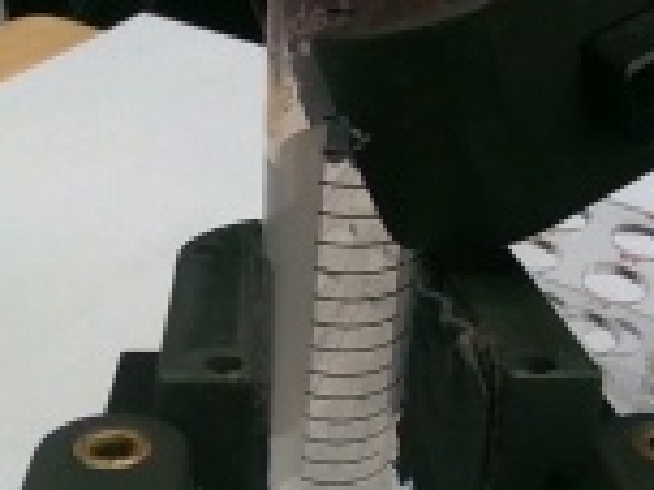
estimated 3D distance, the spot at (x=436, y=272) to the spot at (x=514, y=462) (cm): 2.0
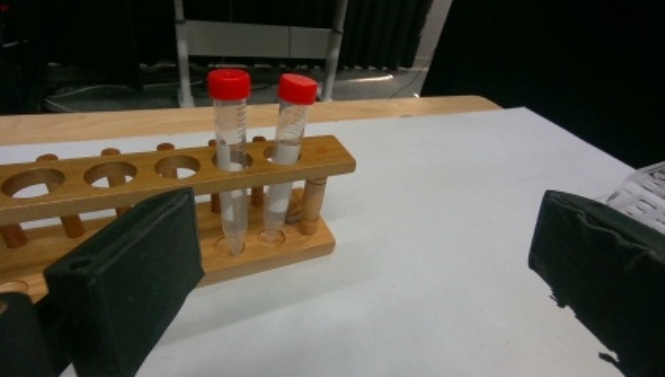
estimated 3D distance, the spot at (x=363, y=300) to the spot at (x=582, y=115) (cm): 107.1
